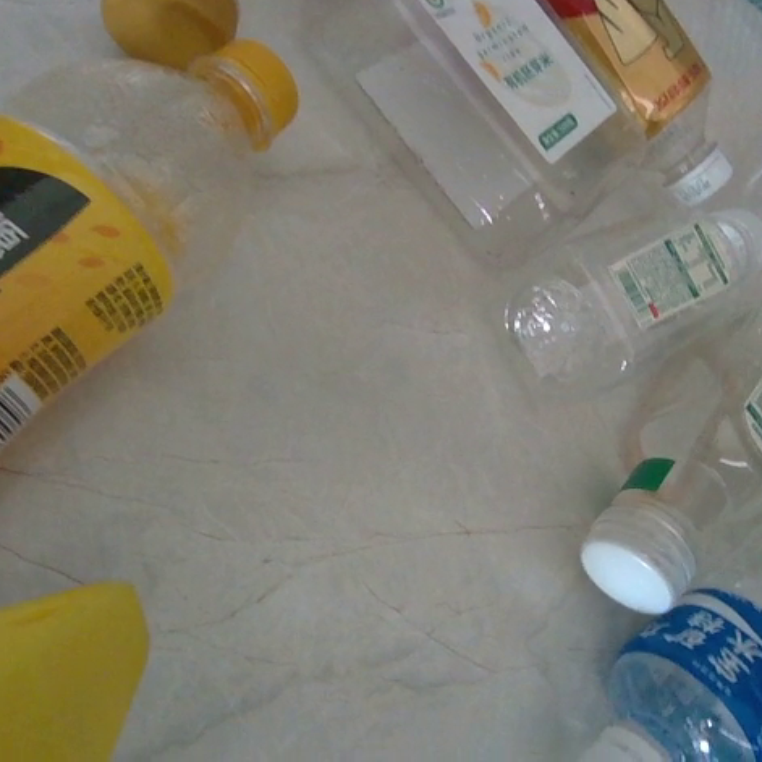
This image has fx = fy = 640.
(1) Need the left-right offset of the white-capped crushed bottle at column 468, row 81 wrt the fingertips.
Solution: 0.004 metres right
(2) Does reaching the gold cap at column 162, row 25 mean moving the hand left or right?
Solution: Left
(3) Please report the up or down distance, in the wrist camera image, between the gripper's pointing line and the gold cap at column 162, row 25.
Solution: 0.085 metres up
(4) How far is it, along the gripper's heading, from the fingertips to the white-capped crushed bottle at column 468, row 81?
Solution: 0.192 metres
